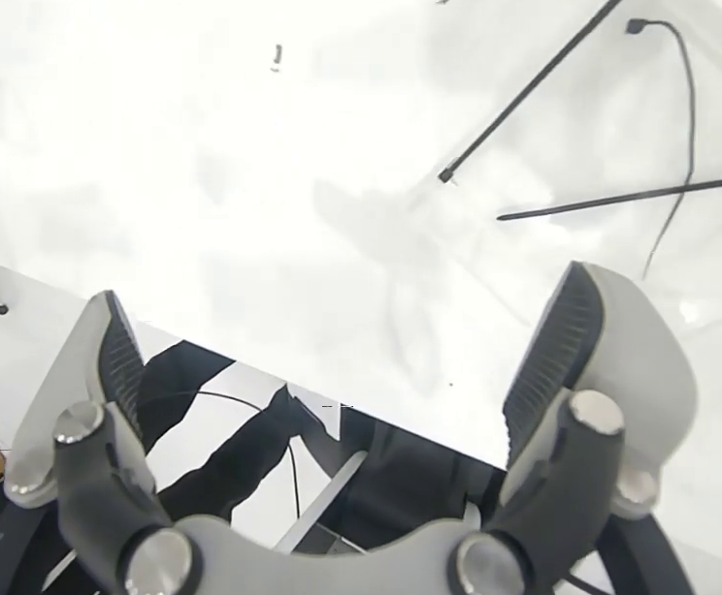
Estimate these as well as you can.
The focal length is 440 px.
Of the two, the point at [23, 39] and the point at [114, 321], which one is farther back?
Answer: the point at [23, 39]
Please report the distance between the lens and the point at [47, 55].
Answer: 245 millimeters
How much more remote from the camera is the point at [169, 121] than the point at [717, 271]?
Answer: 68 millimeters
Let me know whether the point at [297, 112] is farther from the camera than 300 millimeters.
Answer: no
